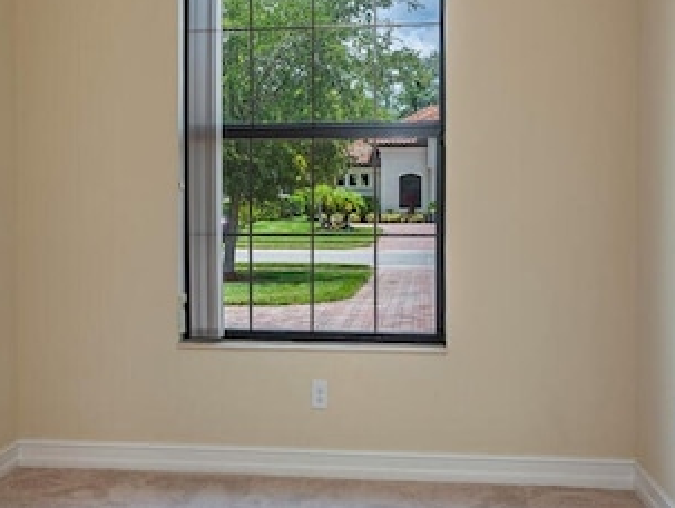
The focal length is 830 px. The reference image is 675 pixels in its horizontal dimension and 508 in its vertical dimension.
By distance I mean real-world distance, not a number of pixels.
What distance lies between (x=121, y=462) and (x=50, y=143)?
1.41 metres

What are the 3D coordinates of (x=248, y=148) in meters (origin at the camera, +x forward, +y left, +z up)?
(3.60, 0.39, 0.47)

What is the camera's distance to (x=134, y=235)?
353 cm

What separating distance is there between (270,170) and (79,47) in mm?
981

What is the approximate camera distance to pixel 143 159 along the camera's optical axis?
3.50 meters

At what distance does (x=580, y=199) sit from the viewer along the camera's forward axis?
3.35 metres

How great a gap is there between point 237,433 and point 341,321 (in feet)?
2.13

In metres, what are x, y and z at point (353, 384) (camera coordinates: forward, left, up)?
(3.51, -0.06, -0.54)

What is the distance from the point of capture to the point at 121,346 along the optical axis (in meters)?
3.58

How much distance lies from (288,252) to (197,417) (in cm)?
81

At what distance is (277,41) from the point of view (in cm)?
356

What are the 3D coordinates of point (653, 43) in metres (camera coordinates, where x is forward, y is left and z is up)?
(3.06, -1.17, 0.78)

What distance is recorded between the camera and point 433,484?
11.3ft

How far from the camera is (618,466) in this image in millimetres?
3413

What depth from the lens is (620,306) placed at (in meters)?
3.38

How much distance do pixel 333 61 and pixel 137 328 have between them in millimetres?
1433

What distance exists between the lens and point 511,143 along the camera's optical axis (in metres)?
3.36

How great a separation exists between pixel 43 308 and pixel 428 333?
1.67m
